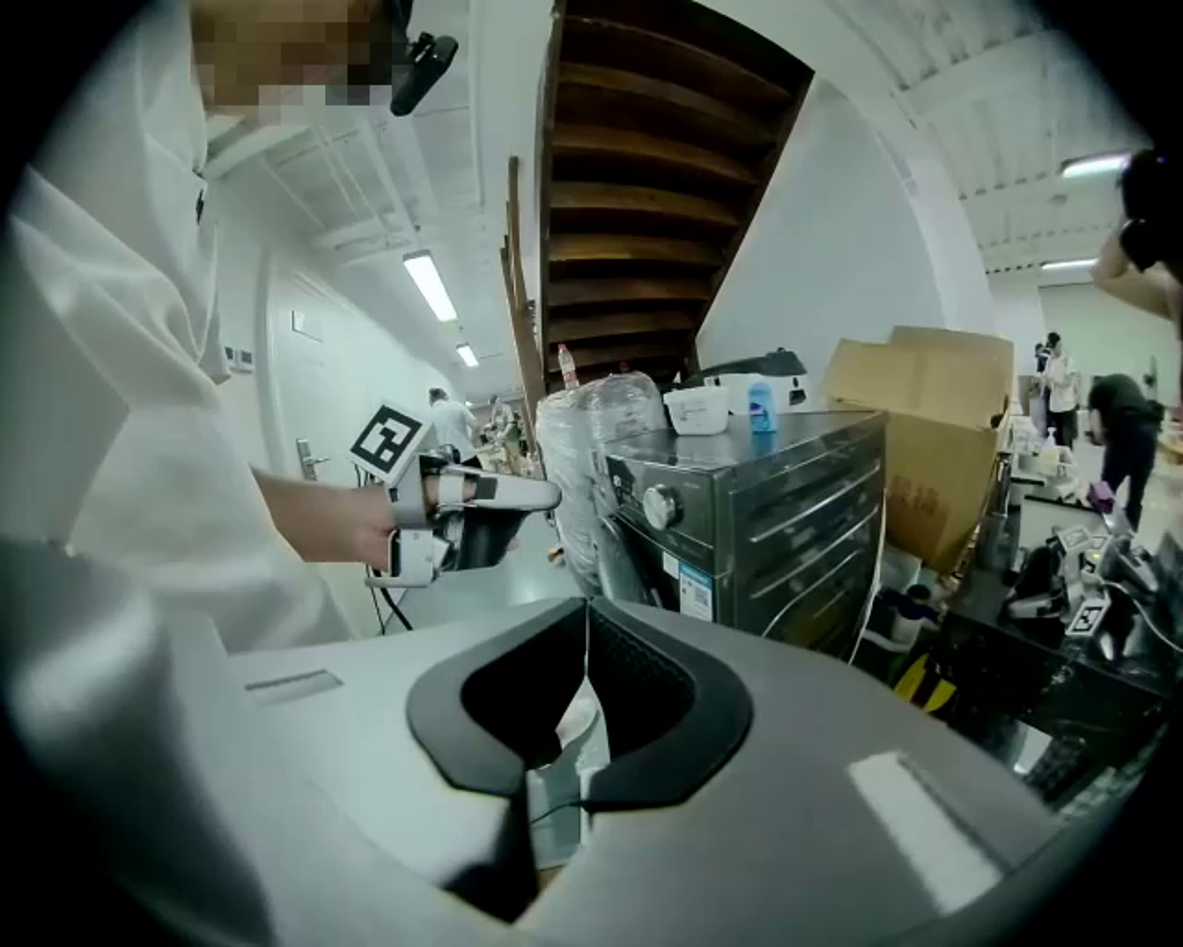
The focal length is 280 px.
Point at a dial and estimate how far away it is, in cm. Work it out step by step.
Pixel: (660, 505)
Endpoints: (661, 485), (661, 531)
Size in the image = 531 - 485 = 46 px
Physical size ≈ 6.9 cm
Depth = focal length * physical size / size in the image = 280 * 6.9 / 46 = 42.0 cm
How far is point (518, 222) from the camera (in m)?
1.38
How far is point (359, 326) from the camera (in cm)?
175.4
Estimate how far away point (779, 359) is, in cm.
119.9
